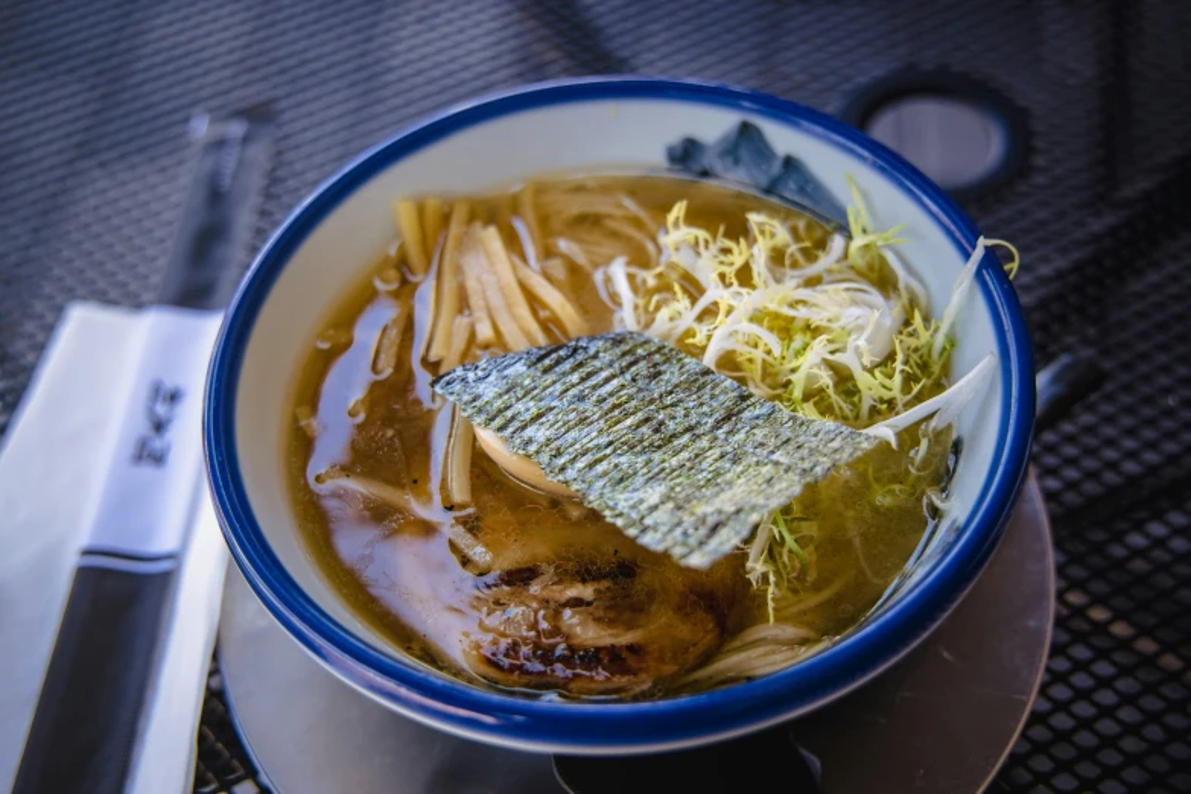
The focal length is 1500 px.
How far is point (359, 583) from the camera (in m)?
0.381
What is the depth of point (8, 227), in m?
0.547
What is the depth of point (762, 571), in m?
0.366
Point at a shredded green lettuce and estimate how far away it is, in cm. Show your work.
Pixel: (805, 333)
Edge pixels: (659, 236), (942, 425)
Size in the image = sqrt((942 - 659)^2 + (425 - 236)^2) = 340 px
Actual size ≈ 9.2 cm
Distance from the camera = focal length * actual size / size in the image = 1500 * 9.2 / 340 = 40.6 cm
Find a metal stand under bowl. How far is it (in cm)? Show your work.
Pixel: (846, 740)
Edge pixels: (238, 727), (1041, 673)
Size in the image = sqrt((1041 - 238)^2 + (727 - 673)^2) = 805 px
Actual size ≈ 20.1 cm
Distance from the camera = focal length * actual size / size in the image = 1500 * 20.1 / 805 = 37.5 cm
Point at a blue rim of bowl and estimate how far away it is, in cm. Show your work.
Pixel: (666, 711)
Edge pixels: (216, 492), (1025, 455)
Size in the image = sqrt((1025 - 216)^2 + (492 - 455)^2) = 810 px
Actual size ≈ 17.6 cm
Distance from the camera = focal length * actual size / size in the image = 1500 * 17.6 / 810 = 32.6 cm
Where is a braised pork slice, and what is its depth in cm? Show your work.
Pixel: (595, 624)
Edge pixels: (464, 639), (726, 615)
Size in the image = sqrt((726 - 464)^2 + (639 - 615)^2) = 263 px
Actual size ≈ 6.4 cm
Distance from the camera = focal length * actual size / size in the image = 1500 * 6.4 / 263 = 36.5 cm
